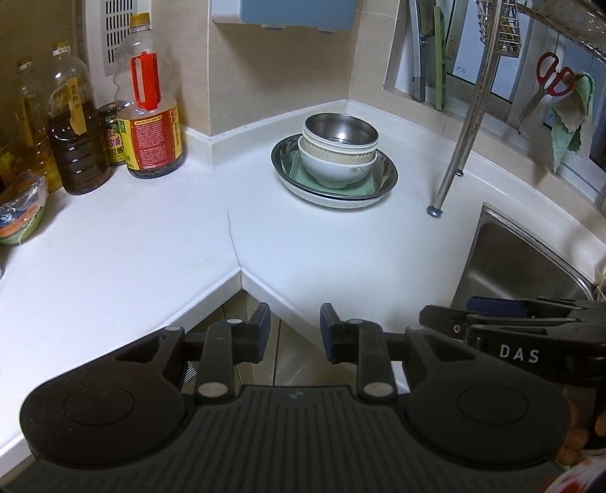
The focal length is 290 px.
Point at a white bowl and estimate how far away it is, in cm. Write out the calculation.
Location: (333, 175)
Endpoints: (301, 157), (365, 175)
Span in pixels = √((365 - 301)² + (175 - 157)²) = 66 px
Physical span ≈ 10.0 cm
Depth = focal length × physical span / span in pixels = 290 × 10.0 / 66 = 43.9 cm
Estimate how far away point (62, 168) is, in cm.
37.5
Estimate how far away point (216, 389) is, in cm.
6.1
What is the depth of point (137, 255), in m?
0.337
